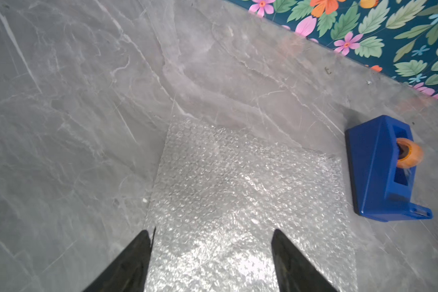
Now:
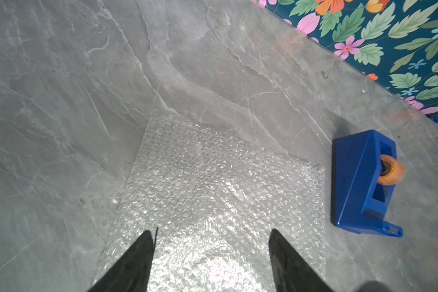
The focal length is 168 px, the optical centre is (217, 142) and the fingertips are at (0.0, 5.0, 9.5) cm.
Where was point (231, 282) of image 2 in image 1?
[261, 274]
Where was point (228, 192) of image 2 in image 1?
[248, 186]
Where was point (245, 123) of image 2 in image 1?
[256, 121]
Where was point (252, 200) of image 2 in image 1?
[272, 193]
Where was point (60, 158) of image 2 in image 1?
[95, 164]
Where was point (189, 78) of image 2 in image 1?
[201, 85]
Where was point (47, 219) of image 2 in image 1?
[87, 219]
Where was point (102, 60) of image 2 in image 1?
[125, 77]
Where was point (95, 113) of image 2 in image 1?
[122, 122]
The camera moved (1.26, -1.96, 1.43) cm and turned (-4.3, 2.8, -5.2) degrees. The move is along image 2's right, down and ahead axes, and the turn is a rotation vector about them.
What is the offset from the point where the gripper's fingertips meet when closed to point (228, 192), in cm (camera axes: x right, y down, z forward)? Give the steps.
Match in image 1: (248, 186)
Lens distortion: small
Without the rotation = (248, 186) rotated by (4.3, -2.8, 5.2) degrees = (236, 175)
Shift in y = 175 − 192 = -17 px
Pixels from centre = 175 − 142 = 33 px
Depth = (focal length × move down − pixels from centre × move ahead) / shift = (168 × (-1.96) − 33 × 1.43) / (-17) = (-329.28 − 47.19) / (-17) = -376.47 / (-17) = 22.1 cm
Right of the camera ≈ 1.6 cm
Down from the camera ≈ 6.2 cm
From the fingertips = (right, down, depth) − fingertips = (1.6, 6.2, 22.1) − (0.0, 5.0, 9.5) = (1.6, 1.2, 12.6) cm
Between the fingers? no
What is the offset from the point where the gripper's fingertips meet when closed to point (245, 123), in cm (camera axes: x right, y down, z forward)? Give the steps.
Match in image 1: (256, 121)
Lens distortion: small
Without the rotation = (256, 121) rotated by (4.3, -2.8, 5.2) degrees = (250, 112)
Shift in y = 112 − 123 = -11 px
Pixels from centre = 112 − 142 = -30 px
Depth = (focal length × move down − pixels from centre × move ahead) / shift = (168 × (-1.96) − (-30) × 1.43) / (-11) = (-329.28 − (-42.9)) / (-11) = -286.38 / (-11) = 26.0 cm
Right of the camera ≈ 4.4 cm
Down from the camera ≈ -2.8 cm
From the fingertips = (right, down, depth) − fingertips = (4.4, -2.8, 26.0) − (0.0, 5.0, 9.5) = (4.4, -7.8, 16.5) cm
Between the fingers? no
